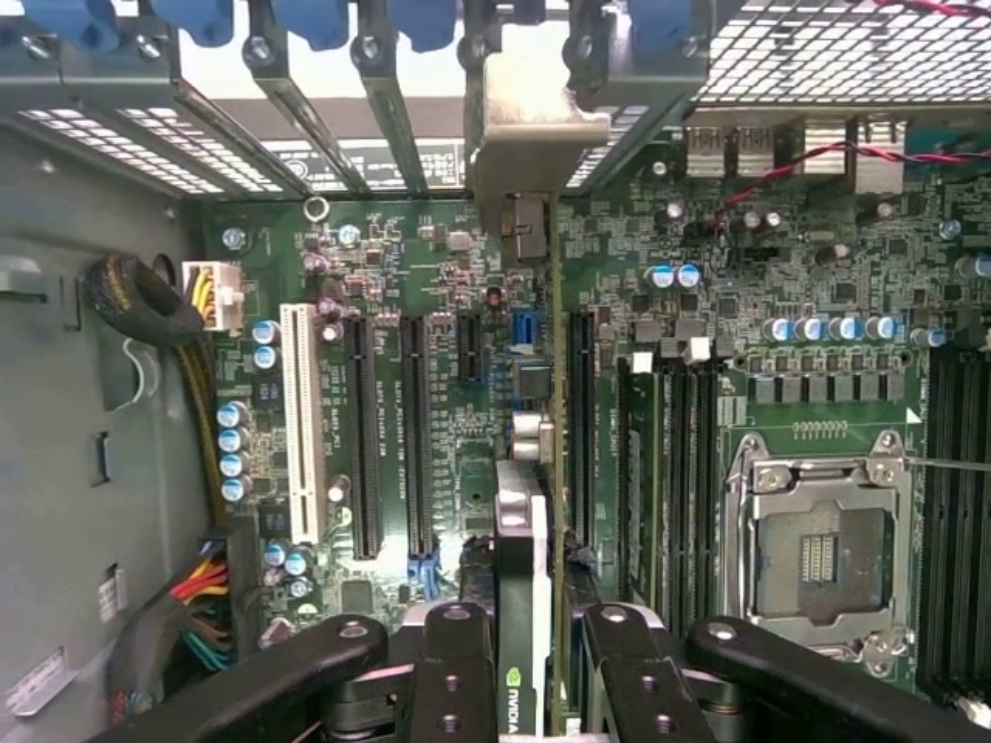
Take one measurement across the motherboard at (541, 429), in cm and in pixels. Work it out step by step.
True size ≈ 27.2 cm
Edges: (223, 429), (929, 429)
Size in pixels = 929 - 223 = 706 px
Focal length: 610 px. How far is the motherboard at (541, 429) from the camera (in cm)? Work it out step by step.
Distance = focal length × true size / size in pixels = 610 × 27.2 / 706 = 23.5 cm
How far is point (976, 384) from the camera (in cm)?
23.6
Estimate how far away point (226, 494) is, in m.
0.221
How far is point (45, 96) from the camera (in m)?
0.119
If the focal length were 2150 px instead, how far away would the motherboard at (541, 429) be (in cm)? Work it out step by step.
Distance = focal length × true size / size in pixels = 2150 × 27.2 / 706 = 82.8 cm
